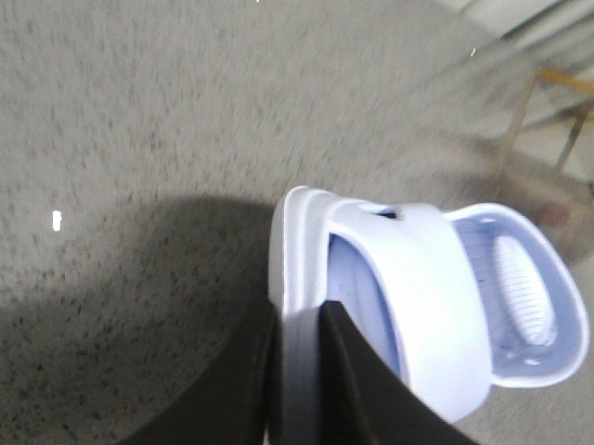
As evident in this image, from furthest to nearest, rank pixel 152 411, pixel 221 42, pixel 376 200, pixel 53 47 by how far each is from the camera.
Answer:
pixel 376 200 → pixel 221 42 → pixel 53 47 → pixel 152 411

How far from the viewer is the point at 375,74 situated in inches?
15.80

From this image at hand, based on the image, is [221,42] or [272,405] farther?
[221,42]

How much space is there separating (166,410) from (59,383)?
0.112 metres

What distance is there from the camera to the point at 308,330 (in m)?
0.107

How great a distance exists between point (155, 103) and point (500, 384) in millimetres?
202

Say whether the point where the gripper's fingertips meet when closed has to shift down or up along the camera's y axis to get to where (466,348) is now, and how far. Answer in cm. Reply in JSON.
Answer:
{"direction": "down", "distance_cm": 2.1}

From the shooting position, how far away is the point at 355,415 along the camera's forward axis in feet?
0.225

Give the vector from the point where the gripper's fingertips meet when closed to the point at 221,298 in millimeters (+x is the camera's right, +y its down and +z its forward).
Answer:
(-35, 10, 95)

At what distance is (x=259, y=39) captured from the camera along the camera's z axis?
0.301 metres

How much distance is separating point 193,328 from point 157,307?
1.9cm

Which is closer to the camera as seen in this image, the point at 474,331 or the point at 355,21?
the point at 474,331

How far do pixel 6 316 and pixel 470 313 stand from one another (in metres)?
0.163

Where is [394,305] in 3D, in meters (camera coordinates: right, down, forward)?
(0.033, 0.034, 0.153)

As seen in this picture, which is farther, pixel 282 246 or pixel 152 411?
pixel 152 411

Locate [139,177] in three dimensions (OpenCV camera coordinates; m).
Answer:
(-0.070, -0.012, 0.204)

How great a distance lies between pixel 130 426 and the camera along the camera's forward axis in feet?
0.546

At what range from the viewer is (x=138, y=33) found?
232mm

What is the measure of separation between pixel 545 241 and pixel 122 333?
7.85 inches

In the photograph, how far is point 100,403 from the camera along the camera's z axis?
162 millimetres

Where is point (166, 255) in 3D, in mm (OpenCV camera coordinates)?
(-57, 22, 200)

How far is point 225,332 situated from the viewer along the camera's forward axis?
207mm

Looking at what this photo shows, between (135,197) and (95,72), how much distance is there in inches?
2.36

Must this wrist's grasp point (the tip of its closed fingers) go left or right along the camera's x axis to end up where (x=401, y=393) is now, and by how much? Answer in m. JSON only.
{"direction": "right", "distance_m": 0.017}

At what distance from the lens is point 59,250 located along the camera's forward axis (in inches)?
6.72

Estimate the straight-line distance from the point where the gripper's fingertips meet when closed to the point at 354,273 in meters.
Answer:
0.059

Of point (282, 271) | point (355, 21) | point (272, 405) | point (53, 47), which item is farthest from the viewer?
point (355, 21)
